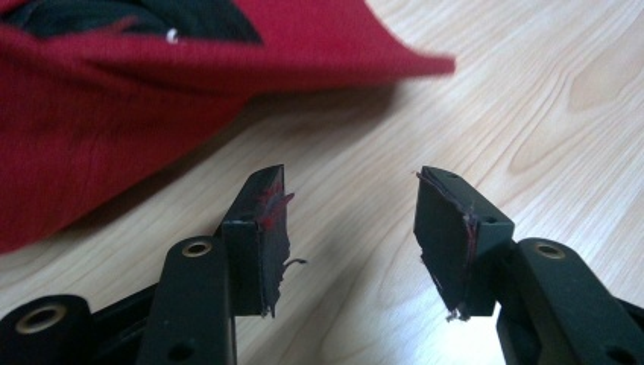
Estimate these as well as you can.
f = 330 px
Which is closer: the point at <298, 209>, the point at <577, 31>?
the point at <298, 209>
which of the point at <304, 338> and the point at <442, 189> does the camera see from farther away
the point at <304, 338>
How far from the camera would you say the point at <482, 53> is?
~18.6 cm
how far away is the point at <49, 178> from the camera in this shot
~10.6 cm
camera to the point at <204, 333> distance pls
~4.9 cm
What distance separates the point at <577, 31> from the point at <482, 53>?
~7.4 cm
